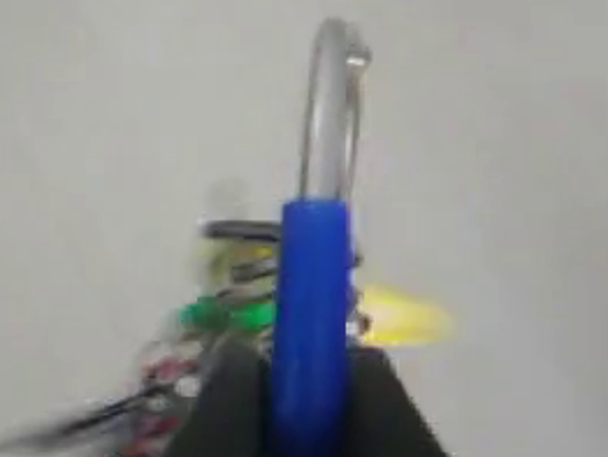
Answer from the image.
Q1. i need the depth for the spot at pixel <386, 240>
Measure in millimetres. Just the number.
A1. 394

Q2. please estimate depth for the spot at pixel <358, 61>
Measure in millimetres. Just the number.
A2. 415

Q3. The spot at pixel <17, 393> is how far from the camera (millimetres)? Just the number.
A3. 361

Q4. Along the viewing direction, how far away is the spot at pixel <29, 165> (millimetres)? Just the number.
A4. 391

